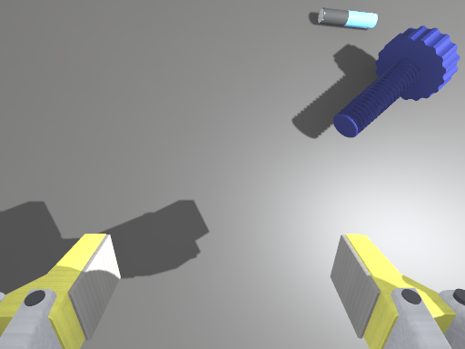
[INFO] side shift to align with the battery at (x=347, y=18): right: 3.7 in
[INFO] the bolt at (x=410, y=64) left or right of hand: right
[INFO] fingertip aim correction toward pixel (x=214, y=329): left: 0.4 in, down: 3.7 in
[INFO] TCP to the battery at (x=347, y=18) along tool axis: 5.8 in
[INFO] pixel (x=206, y=191) sideways correction: left: 0.6 in
[INFO] pixel (x=183, y=134) offset from gripper (L/R): left: 1.2 in
